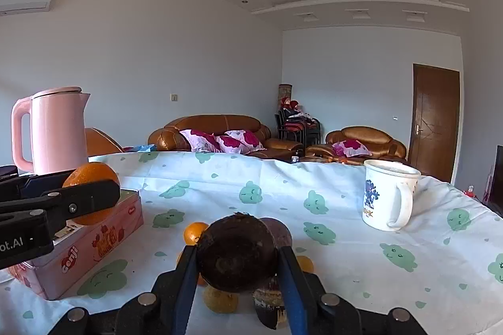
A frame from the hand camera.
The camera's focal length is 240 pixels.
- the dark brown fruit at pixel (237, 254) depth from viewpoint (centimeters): 11
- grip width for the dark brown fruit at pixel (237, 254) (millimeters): 38
